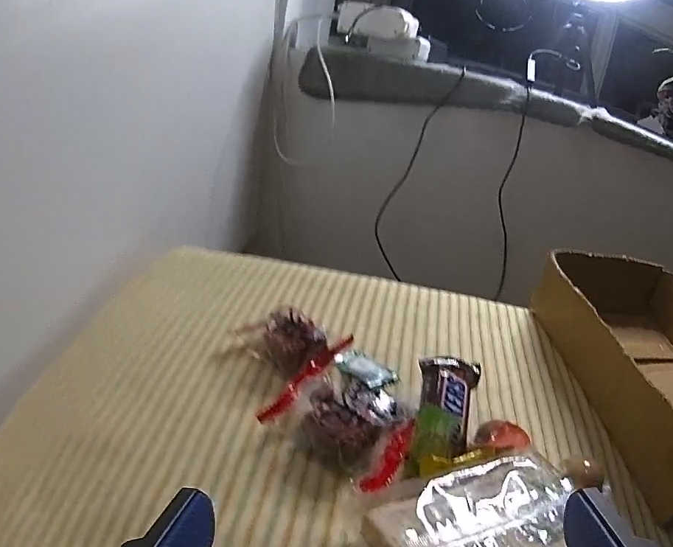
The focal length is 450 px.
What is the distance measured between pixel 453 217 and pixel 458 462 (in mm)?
515

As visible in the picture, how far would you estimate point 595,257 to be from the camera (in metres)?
0.39

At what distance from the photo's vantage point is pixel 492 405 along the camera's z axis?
288mm

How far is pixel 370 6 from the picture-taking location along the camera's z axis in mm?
605

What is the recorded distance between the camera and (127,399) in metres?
0.26

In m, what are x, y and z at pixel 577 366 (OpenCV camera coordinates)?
(0.191, 0.069, 0.319)

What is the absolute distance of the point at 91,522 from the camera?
0.600 feet

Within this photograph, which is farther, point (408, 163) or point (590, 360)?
point (408, 163)

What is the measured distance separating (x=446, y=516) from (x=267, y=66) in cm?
64.2

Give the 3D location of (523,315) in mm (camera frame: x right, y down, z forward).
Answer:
(173, 35, 395)

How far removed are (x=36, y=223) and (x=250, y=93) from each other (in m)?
0.40

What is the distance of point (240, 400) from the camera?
10.76 inches

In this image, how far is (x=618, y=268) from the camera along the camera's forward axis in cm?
39.5

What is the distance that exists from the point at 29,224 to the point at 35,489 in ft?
0.58

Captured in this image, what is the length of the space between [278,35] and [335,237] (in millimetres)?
341

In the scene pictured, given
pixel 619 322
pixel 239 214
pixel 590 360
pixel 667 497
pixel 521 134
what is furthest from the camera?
pixel 239 214

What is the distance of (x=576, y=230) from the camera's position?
0.66 metres

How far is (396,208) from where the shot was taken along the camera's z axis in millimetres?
693

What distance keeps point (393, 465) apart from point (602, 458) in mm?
155

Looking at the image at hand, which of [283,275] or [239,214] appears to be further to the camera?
[239,214]

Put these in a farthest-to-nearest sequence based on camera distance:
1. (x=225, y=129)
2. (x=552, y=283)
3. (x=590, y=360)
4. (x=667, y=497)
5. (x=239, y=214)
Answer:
1. (x=239, y=214)
2. (x=225, y=129)
3. (x=552, y=283)
4. (x=590, y=360)
5. (x=667, y=497)

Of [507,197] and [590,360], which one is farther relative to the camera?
[507,197]

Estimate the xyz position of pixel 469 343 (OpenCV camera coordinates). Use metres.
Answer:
(0.106, 0.054, 0.348)
